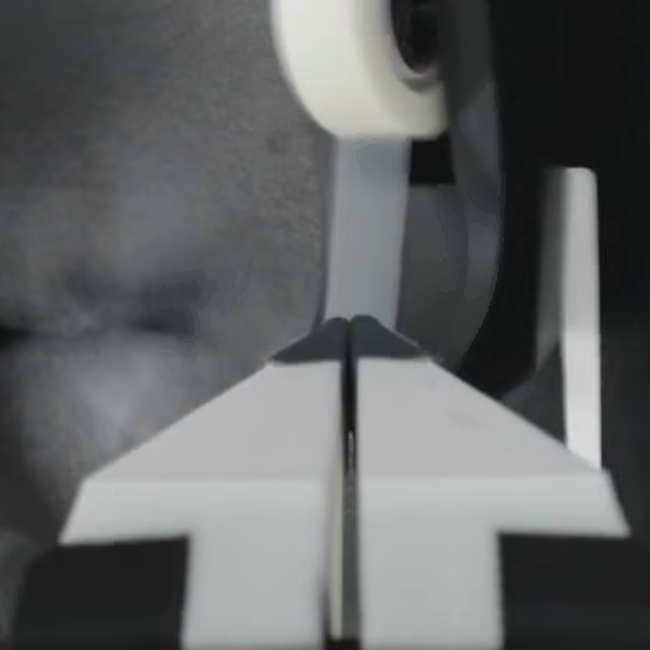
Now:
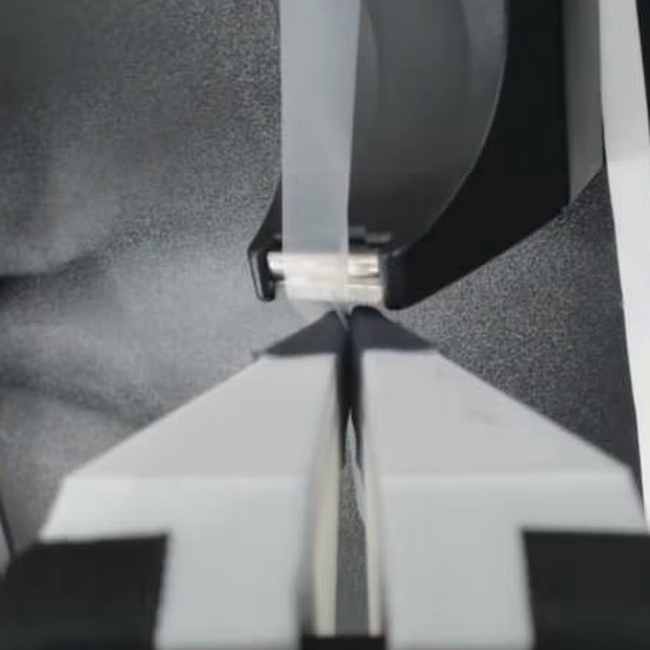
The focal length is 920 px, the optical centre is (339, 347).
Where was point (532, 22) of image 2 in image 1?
[519, 243]
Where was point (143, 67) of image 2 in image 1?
[181, 182]
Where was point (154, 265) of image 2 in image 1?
[168, 346]
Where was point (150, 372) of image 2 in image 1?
[151, 434]
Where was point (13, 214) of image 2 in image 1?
[37, 278]
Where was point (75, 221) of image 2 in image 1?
[98, 295]
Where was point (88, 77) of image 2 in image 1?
[128, 180]
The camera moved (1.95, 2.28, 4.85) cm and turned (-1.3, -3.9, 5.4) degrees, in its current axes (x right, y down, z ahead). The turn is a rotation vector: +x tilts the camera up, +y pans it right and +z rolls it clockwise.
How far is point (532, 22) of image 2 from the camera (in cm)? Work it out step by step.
Same point in image 1: (519, 243)
Lens distortion: small
Without the rotation = (519, 243) rotated by (1.3, 3.9, -5.4) degrees = (574, 200)
Parallax in y = 200 - 22 = 178 px
Pixels from centre = 200 - 347 = -147 px
Depth = (focal length * move down - pixels from centre * move ahead) / parallax = (920 * 2.28 - (-147) * 4.85) / 178 = (2097.6 - (-712.95)) / 178 = 2810.55 / 178 = 15.8 cm
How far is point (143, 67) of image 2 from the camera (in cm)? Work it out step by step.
Same point in image 1: (181, 182)
Lens distortion: small
Without the rotation = (181, 182) rotated by (1.3, 3.9, -5.4) degrees = (229, 175)
Parallax in y = 175 - 67 = 108 px
Pixels from centre = 175 - 347 = -172 px
Depth = (focal length * move down - pixels from centre * move ahead) / parallax = (920 * 2.28 - (-172) * 4.85) / 108 = (2097.6 - (-834.2)) / 108 = 2931.8 / 108 = 27.1 cm
